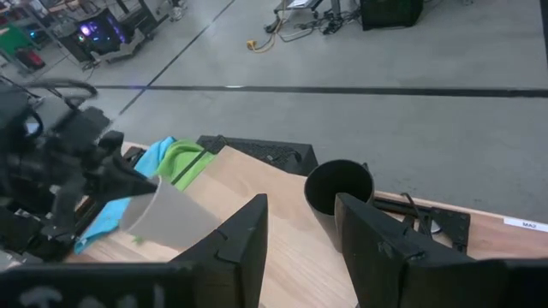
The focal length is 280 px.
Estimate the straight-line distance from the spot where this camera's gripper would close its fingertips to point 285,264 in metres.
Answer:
0.33

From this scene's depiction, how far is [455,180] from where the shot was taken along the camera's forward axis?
142.5 cm

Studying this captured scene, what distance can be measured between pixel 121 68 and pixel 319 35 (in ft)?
10.61

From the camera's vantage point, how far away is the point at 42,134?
33.1 cm

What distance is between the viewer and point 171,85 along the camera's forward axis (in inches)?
130.64

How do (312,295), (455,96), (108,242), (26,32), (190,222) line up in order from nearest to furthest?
(312,295)
(190,222)
(108,242)
(455,96)
(26,32)

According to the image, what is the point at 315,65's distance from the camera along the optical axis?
2564mm

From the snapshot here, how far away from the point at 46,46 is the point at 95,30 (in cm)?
165.6

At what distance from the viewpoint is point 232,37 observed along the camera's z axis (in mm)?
3626

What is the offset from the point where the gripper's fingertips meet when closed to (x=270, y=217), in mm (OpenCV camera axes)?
(-19, 84, 356)

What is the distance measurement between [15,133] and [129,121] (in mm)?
3110

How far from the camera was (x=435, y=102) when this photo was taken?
5.933ft

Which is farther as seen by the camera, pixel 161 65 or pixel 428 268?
pixel 161 65

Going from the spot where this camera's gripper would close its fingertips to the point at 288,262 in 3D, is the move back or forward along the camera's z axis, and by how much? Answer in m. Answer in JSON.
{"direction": "forward", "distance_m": 0.298}

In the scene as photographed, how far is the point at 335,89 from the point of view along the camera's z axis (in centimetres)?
224.5

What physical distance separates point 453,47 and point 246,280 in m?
2.59

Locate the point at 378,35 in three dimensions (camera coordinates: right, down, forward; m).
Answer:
(0.951, -1.107, 2.537)

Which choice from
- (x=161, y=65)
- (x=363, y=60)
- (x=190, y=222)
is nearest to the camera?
(x=190, y=222)

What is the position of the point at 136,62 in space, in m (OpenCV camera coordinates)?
(-2.127, -1.434, 4.245)

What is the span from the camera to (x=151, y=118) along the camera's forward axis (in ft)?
9.79

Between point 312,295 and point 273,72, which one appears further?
point 273,72

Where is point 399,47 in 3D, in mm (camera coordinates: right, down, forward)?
(1043, -913, 2320)

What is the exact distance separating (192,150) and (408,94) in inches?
64.57

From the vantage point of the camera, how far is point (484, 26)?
7.001ft

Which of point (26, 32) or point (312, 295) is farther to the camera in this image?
point (26, 32)

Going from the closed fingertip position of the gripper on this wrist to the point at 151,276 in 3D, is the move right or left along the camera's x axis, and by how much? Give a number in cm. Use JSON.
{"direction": "left", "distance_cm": 2.6}

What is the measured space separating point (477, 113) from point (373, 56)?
1.00 metres
